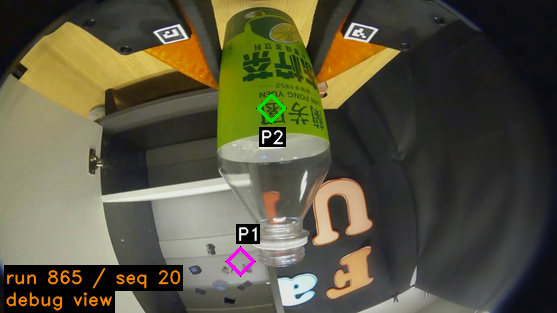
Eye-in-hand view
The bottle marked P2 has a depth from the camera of 8.1 centimeters.
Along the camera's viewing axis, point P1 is 56.8 centimeters out.
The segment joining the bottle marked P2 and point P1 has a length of 66.6 centimeters.
